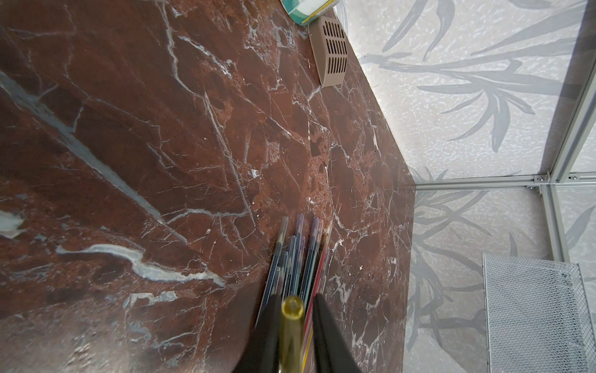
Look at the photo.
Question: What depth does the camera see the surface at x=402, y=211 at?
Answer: approximately 70.1 centimetres

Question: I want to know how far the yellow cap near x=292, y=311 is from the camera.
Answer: approximately 8.4 centimetres

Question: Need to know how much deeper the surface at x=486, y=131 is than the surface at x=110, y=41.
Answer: approximately 44.5 centimetres

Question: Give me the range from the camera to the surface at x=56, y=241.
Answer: approximately 12.9 centimetres

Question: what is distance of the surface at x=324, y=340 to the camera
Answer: approximately 6.8 centimetres

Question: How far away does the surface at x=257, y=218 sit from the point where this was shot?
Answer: approximately 24.6 centimetres

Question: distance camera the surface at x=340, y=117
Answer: approximately 40.4 centimetres

